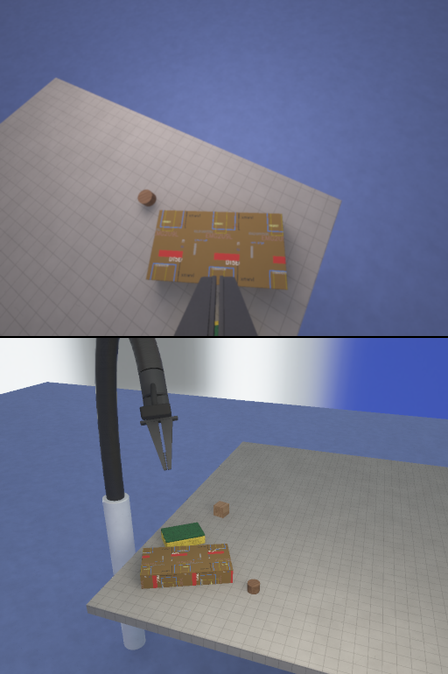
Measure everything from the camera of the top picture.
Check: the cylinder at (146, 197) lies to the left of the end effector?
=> Yes
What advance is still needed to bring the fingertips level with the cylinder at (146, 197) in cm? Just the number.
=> 29.7
